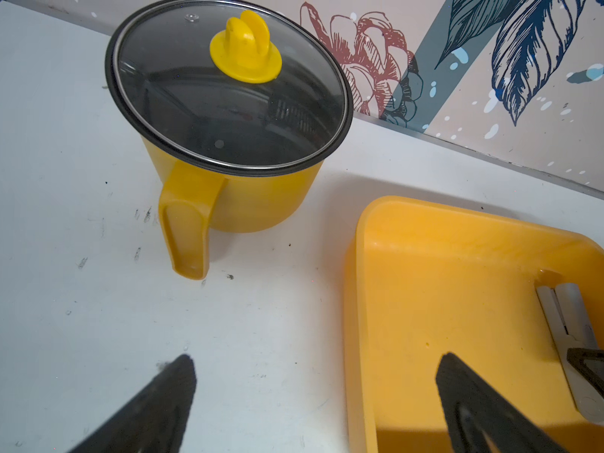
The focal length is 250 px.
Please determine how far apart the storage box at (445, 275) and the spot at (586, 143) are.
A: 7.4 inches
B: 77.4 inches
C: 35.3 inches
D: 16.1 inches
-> D: 16.1 inches
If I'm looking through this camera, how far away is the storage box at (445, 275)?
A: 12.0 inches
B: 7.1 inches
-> A: 12.0 inches
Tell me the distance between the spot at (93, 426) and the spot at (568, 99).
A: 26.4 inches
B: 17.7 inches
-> A: 26.4 inches
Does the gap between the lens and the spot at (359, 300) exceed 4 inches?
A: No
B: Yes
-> B: Yes
